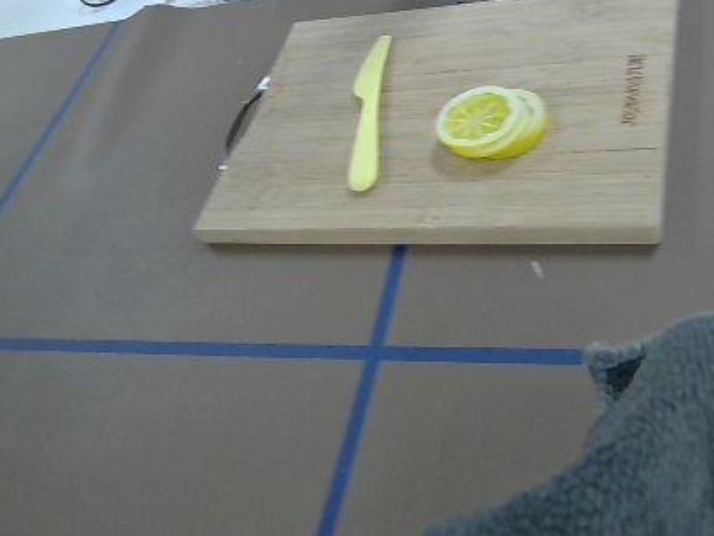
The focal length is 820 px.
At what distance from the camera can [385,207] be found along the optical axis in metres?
0.56

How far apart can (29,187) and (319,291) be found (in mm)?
340

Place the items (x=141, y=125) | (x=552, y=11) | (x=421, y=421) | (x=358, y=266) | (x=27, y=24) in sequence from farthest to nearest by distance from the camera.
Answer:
(x=27, y=24) → (x=141, y=125) → (x=552, y=11) → (x=358, y=266) → (x=421, y=421)

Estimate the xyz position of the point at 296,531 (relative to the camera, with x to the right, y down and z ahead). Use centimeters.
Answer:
(-3.2, 14.2, 45.7)

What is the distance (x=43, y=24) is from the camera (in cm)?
118.1

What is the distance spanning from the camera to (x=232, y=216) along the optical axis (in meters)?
0.61

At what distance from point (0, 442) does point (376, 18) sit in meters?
0.43

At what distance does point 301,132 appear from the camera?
636 millimetres

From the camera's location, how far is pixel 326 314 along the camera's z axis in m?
0.54

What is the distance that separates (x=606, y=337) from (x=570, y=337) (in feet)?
0.07

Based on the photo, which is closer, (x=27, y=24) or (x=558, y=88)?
(x=558, y=88)

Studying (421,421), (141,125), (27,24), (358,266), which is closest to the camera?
(421,421)

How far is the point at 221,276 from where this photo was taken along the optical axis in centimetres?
59.4

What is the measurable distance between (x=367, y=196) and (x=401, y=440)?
0.18 meters

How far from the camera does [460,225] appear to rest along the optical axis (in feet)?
1.72

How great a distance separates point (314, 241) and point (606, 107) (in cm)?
21.9

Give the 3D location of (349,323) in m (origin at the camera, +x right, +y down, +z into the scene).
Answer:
(-0.004, 0.035, 0.528)

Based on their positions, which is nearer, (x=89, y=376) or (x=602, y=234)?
(x=602, y=234)

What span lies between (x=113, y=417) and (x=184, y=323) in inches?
2.99

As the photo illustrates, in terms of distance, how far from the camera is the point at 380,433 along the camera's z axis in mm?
473

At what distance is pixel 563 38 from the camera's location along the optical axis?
59.7cm

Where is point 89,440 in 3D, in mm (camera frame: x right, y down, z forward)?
(-171, 110, 547)

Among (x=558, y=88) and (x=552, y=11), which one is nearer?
(x=558, y=88)
